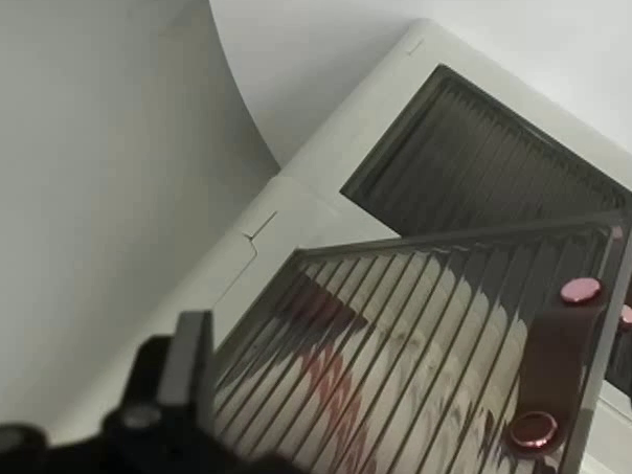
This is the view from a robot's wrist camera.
<question>What's the camera depth reading for point (x=340, y=369) in cm? Digits only.</question>
<answer>48.0</answer>
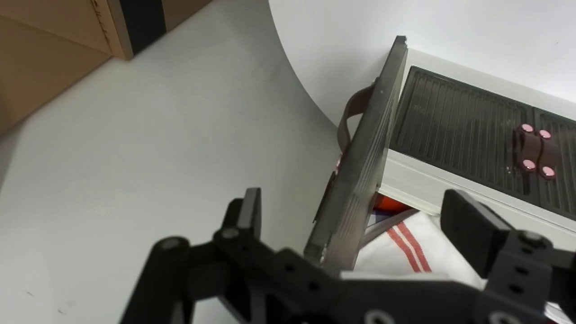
<question>What's the camera depth reading for point (x=311, y=116) in cm? Digits only.</question>
<answer>89.9</answer>
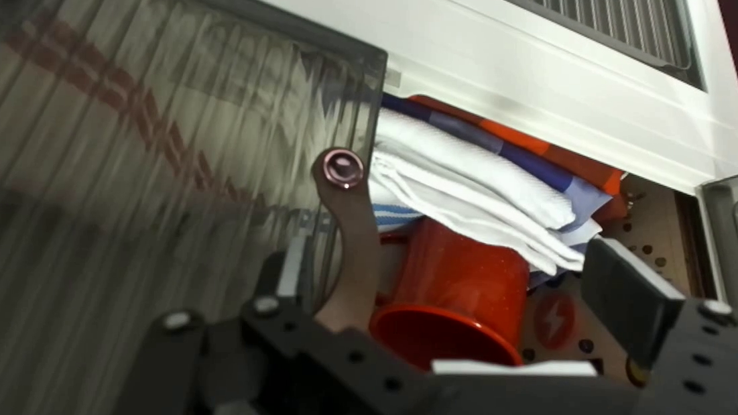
<question>What's the camera depth reading for point (x=464, y=250) in cm? Digits only.</question>
<answer>28.0</answer>
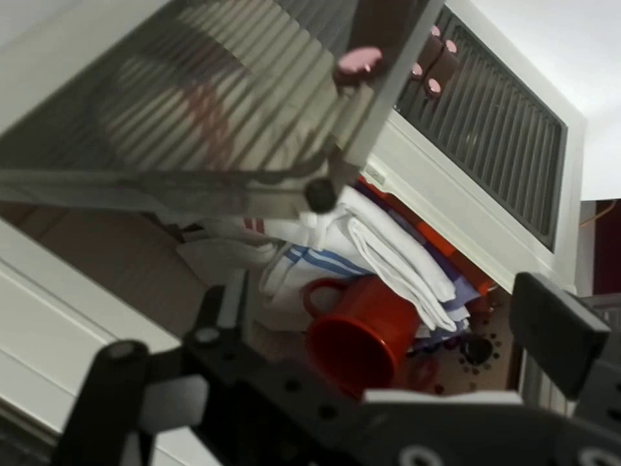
<question>What's the camera depth reading for point (x=580, y=306) in cm? Digits only.</question>
<answer>13.7</answer>
